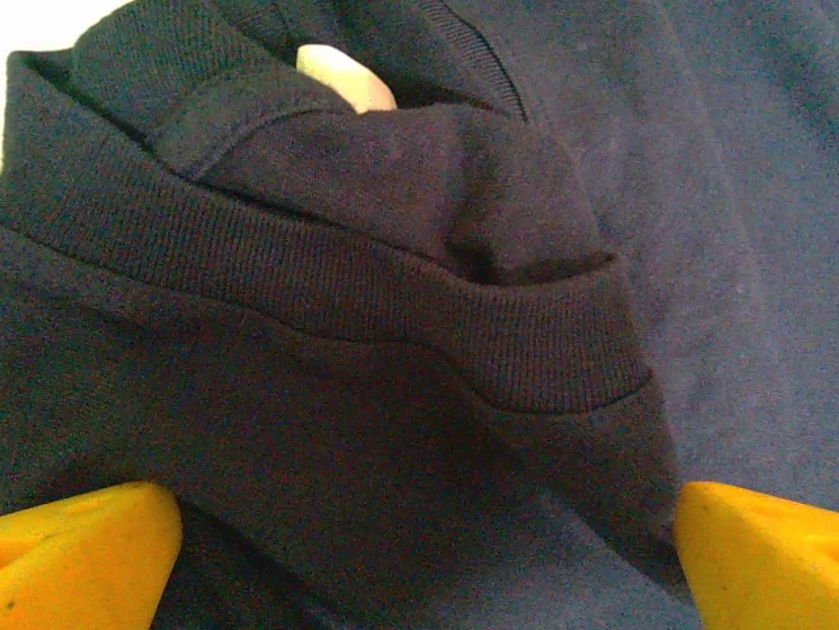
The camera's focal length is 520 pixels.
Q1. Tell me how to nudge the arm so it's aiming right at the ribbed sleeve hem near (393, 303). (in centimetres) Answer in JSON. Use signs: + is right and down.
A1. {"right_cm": -0.6, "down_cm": -3.2}

